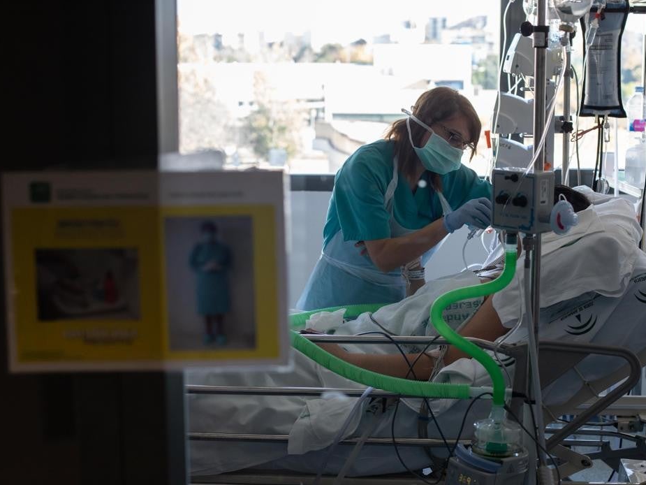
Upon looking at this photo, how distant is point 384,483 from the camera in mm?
1788

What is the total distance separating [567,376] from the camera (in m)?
1.88

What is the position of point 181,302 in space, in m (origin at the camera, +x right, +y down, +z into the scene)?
(-0.12, 0.05, 0.70)

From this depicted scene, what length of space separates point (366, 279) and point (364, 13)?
1.45 meters

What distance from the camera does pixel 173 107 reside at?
0.73 m

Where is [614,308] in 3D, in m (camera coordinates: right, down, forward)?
(0.72, 0.16, 1.91)

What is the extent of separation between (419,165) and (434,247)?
10.6 inches

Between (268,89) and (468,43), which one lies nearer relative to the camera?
(268,89)

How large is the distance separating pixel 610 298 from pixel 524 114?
767mm

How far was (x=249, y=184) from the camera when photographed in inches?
26.5

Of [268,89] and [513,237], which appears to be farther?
[268,89]

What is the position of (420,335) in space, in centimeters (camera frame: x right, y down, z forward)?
(27, 26, 216)

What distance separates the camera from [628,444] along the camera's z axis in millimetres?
3133

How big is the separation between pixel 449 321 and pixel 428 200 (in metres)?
0.56

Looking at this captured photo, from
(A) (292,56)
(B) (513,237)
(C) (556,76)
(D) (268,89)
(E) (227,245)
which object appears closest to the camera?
(E) (227,245)

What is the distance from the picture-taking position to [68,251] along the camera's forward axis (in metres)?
0.70

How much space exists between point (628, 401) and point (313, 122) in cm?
180

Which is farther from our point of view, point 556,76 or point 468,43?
point 468,43

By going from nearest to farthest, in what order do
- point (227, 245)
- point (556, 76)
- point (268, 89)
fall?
point (227, 245) < point (268, 89) < point (556, 76)

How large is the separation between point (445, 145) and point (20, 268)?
1.79 metres

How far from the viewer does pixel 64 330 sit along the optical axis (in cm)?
71

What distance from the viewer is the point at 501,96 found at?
8.14 ft

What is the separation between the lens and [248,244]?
684 mm
